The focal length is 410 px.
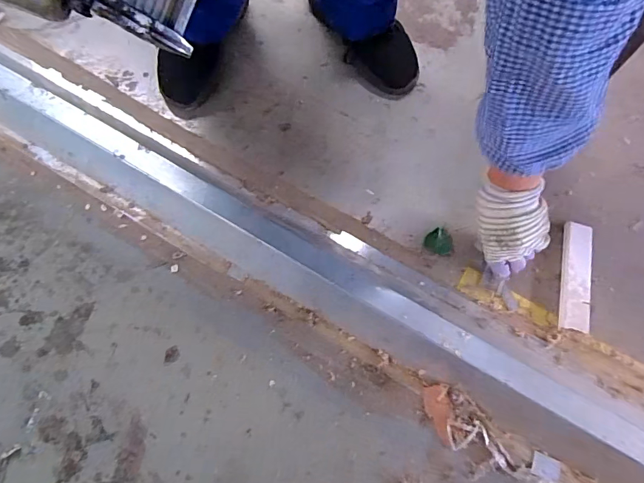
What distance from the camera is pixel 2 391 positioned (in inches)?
17.87

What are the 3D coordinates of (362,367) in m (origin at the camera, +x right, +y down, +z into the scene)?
(0.048, 0.150, 0.491)

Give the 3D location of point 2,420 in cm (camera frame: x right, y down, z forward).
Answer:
(-35.1, 19.7, 44.2)

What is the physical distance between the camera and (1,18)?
660 millimetres

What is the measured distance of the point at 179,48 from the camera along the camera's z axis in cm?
25.7

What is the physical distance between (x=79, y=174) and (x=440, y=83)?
0.559m

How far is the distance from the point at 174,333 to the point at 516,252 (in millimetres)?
416

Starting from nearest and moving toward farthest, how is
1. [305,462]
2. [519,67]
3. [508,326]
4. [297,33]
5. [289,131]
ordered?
[519,67] → [305,462] → [508,326] → [289,131] → [297,33]

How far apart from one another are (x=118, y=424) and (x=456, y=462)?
37.8 centimetres

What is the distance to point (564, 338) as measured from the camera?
1.712ft

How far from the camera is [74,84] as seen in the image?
2.045 ft

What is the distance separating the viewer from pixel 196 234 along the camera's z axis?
0.534 meters

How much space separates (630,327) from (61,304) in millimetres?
721

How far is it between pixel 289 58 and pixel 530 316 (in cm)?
52.6

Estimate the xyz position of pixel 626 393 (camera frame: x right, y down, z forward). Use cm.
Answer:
(35.7, 17.9, 49.6)

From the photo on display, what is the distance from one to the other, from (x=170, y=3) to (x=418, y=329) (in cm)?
38.7

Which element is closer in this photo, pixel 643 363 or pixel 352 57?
pixel 643 363

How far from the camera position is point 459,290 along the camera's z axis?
0.542 m

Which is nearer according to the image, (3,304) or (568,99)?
(568,99)

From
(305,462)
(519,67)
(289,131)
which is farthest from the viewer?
(289,131)

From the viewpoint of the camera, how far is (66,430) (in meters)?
0.447

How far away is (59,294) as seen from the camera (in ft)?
1.646

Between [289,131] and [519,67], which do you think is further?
[289,131]
